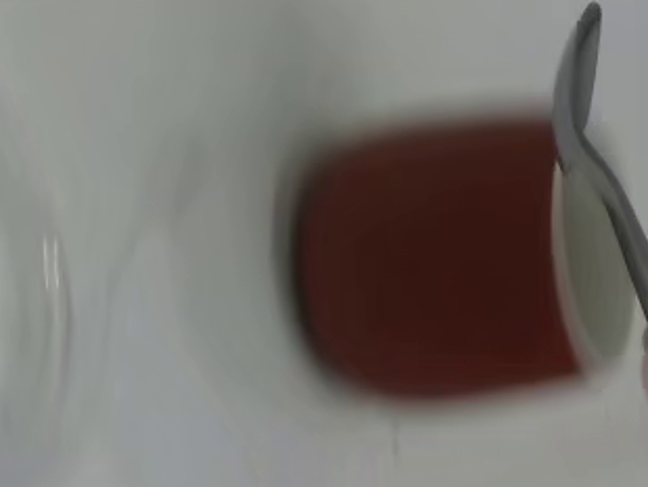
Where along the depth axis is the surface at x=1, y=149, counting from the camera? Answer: 30.5 centimetres
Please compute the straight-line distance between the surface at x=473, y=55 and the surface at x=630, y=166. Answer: 21.8 centimetres
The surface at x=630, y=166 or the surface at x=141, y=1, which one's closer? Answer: the surface at x=141, y=1
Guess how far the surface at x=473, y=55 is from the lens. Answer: 56.6 centimetres
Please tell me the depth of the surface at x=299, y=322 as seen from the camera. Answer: 41.4 centimetres
